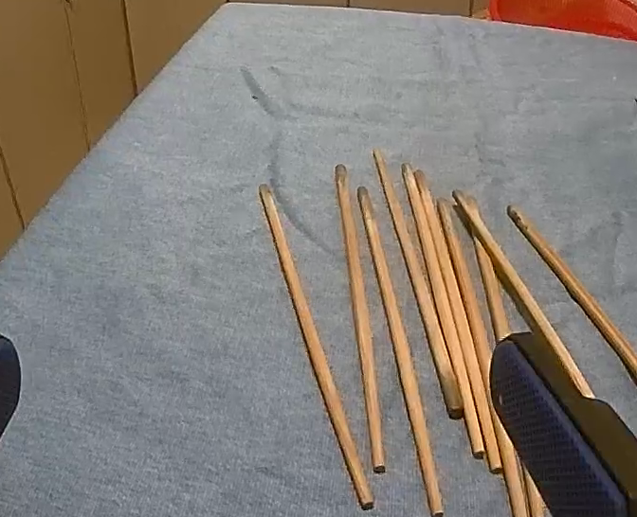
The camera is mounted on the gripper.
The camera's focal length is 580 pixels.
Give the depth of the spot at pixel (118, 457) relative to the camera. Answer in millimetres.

241 mm.

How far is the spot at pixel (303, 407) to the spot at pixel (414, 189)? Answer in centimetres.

19.5 cm.

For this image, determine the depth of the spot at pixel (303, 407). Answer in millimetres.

270 mm.

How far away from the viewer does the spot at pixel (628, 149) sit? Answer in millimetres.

468 mm.

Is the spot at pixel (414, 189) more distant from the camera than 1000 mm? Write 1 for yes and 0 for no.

0

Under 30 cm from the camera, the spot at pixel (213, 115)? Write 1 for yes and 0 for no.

0

